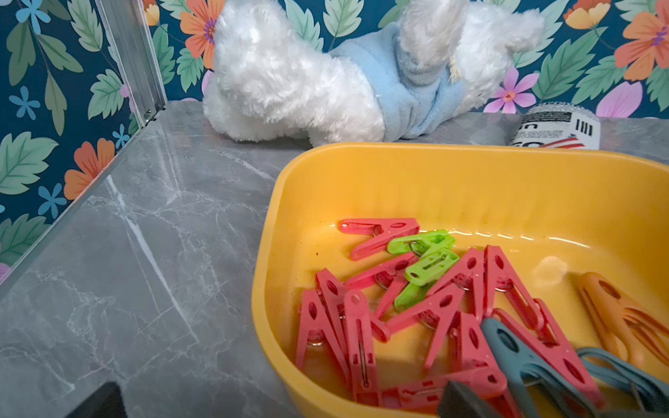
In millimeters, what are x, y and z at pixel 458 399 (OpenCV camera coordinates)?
(32, 48, 91)

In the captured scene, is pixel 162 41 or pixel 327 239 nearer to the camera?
pixel 327 239

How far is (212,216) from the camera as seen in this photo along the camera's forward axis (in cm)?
26.9

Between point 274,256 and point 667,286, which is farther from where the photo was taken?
point 667,286

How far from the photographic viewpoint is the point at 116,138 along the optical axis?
374 mm

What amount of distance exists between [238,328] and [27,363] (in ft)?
0.425

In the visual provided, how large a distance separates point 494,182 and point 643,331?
0.109 metres

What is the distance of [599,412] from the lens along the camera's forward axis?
0.173 meters

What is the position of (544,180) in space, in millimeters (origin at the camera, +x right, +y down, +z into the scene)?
(138, -18, 239)

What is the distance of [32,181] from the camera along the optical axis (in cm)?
27.6

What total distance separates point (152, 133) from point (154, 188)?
5.01 inches

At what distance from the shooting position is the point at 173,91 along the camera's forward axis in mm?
441

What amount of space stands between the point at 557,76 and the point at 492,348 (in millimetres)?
356

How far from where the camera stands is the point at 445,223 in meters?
0.262

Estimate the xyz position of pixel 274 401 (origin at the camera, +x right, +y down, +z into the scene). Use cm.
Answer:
(-3.3, 9.7, 17.1)

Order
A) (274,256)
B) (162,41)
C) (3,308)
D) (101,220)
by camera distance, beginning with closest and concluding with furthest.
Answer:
(274,256), (3,308), (101,220), (162,41)

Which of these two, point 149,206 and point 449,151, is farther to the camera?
point 149,206

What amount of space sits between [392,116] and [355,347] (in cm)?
18.0

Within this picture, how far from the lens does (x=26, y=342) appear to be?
182mm

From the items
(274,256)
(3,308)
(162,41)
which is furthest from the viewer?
(162,41)

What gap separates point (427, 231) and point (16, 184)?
0.366 m

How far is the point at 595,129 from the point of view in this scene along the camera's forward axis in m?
0.361

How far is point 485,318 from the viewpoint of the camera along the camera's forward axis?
20.2 centimetres
